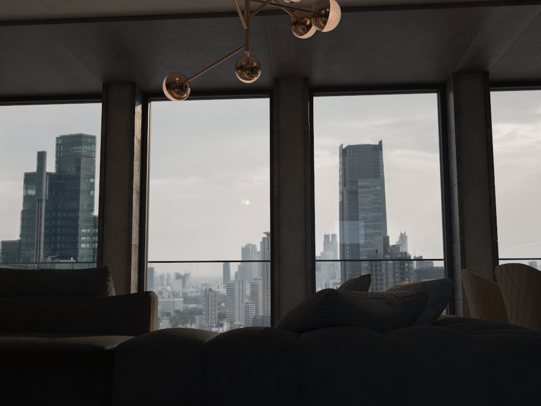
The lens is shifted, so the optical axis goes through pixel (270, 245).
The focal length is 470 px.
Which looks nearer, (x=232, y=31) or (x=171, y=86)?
(x=171, y=86)

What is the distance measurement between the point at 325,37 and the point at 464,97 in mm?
1742

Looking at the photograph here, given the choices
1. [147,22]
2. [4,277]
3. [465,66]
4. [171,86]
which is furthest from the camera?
[465,66]

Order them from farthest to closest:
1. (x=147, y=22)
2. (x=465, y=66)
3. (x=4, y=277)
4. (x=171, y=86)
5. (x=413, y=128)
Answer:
(x=413, y=128), (x=465, y=66), (x=147, y=22), (x=171, y=86), (x=4, y=277)

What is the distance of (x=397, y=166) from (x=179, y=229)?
8.35 ft

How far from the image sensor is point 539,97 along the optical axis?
17.0 ft

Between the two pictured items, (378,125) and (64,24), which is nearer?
(64,24)

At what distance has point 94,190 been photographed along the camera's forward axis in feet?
17.7

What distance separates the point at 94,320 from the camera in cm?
128

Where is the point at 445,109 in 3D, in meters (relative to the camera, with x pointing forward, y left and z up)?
(5.20, -1.95, 1.52)

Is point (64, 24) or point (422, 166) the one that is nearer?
point (64, 24)

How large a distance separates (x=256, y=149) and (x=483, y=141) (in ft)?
8.01

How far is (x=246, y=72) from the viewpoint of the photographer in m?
3.34

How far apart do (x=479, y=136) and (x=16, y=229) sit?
5263mm

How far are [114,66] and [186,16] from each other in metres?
1.24

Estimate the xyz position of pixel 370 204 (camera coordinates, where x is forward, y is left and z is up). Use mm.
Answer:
(5190, -1114, 455)

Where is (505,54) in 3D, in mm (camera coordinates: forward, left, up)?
(4604, -2317, 1884)

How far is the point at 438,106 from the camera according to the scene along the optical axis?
525 centimetres

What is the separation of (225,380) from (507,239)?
4.86 m

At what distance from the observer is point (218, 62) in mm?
2878

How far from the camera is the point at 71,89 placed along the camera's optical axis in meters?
5.36

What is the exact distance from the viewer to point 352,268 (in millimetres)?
5134

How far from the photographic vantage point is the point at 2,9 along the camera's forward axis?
3915 millimetres
